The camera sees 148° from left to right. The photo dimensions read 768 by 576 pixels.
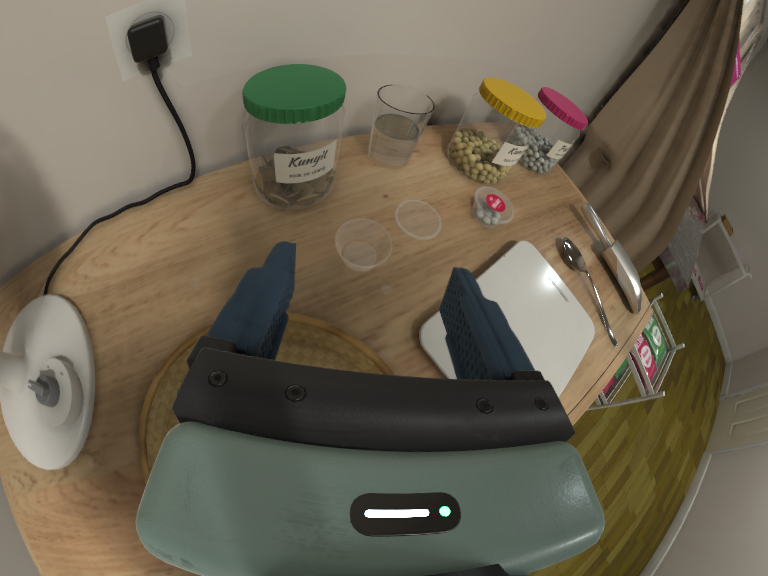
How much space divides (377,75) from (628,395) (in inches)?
77.48

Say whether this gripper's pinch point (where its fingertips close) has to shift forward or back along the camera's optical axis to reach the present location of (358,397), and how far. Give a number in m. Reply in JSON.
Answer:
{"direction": "back", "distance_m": 0.093}

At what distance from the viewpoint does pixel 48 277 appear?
0.206 m

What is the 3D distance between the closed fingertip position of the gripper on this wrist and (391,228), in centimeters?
20.3

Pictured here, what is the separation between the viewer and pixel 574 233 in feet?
1.411

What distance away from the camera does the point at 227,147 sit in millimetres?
324

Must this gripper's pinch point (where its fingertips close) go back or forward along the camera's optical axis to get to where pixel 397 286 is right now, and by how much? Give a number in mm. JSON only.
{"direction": "forward", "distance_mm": 162}

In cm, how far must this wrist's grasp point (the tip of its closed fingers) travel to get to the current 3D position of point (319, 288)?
15.4

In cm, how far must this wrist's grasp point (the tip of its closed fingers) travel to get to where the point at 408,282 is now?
17.0

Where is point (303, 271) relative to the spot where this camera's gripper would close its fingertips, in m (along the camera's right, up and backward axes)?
(-0.077, 0.012, -0.146)

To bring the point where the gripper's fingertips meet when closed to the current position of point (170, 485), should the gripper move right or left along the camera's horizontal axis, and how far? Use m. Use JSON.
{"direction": "left", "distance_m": 0.030}

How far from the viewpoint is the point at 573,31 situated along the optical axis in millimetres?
335

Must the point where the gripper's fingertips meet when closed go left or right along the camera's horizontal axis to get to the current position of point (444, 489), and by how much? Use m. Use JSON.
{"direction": "right", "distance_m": 0.017}

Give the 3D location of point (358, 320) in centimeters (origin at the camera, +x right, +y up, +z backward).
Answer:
(-2.5, -3.2, -29.1)

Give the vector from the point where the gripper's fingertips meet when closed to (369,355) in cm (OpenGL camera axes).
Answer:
(-0.6, -6.3, -9.9)

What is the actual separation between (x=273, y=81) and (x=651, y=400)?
92.36 inches

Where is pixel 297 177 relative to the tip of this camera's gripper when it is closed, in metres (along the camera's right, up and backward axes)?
(-0.081, 0.106, -0.122)

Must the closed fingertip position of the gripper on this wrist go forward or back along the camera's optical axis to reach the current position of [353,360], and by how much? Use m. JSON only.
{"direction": "forward", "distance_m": 0.111}

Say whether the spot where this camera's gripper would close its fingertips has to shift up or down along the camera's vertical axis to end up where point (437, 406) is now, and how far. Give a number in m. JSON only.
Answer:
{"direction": "down", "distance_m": 0.032}

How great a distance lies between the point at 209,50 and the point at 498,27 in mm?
402
